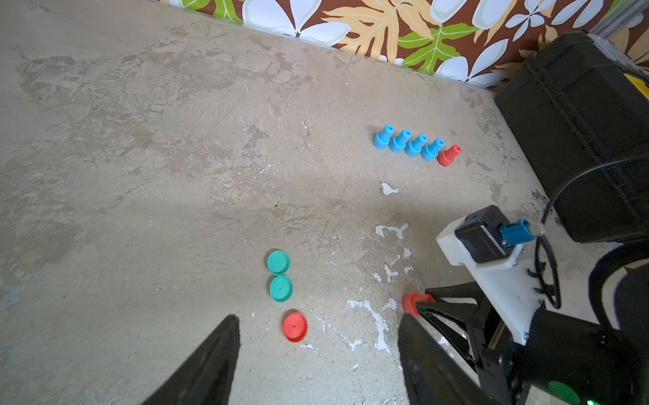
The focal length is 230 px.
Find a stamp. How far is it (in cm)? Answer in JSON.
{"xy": [412, 305], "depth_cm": 28.0}
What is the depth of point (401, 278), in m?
0.310
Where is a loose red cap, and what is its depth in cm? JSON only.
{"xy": [294, 326], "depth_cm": 24.5}
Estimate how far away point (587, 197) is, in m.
0.439
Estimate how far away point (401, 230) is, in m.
0.344
